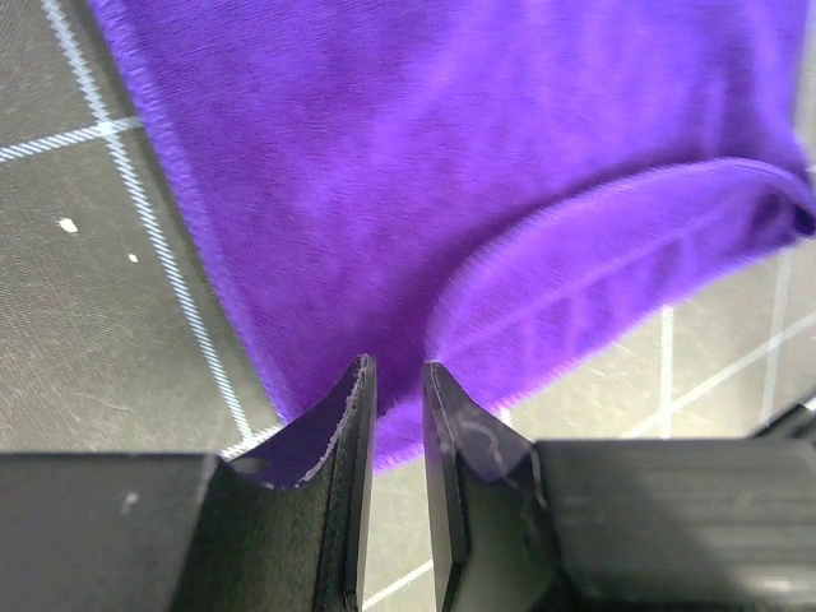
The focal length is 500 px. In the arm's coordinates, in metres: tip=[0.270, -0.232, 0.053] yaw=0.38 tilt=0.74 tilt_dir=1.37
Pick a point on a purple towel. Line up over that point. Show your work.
Purple towel: at (474, 185)
Going straight down, the gripper lands at: (357, 337)
Error right in the image ≈ 0.046 m
Error up in the image ≈ 0.051 m
Image right, in the arm's axes = (cos(yaw), sin(yaw)) = (cos(0.38), sin(0.38)) = (0.929, 0.371)
Image up, in the arm's axes = (-sin(yaw), cos(yaw)) = (-0.371, 0.929)
Move = error right × image right + error up × image up = 0.046 × (0.929, 0.371) + 0.051 × (-0.371, 0.929) = (0.024, 0.064) m
Target = tip + move = (0.270, -0.232) + (0.024, 0.064) = (0.294, -0.168) m
Length of the move = √(0.024² + 0.064²) = 0.068 m
Lined up before the move (within 0.02 m)? 0.068 ≥ 0.02, so no
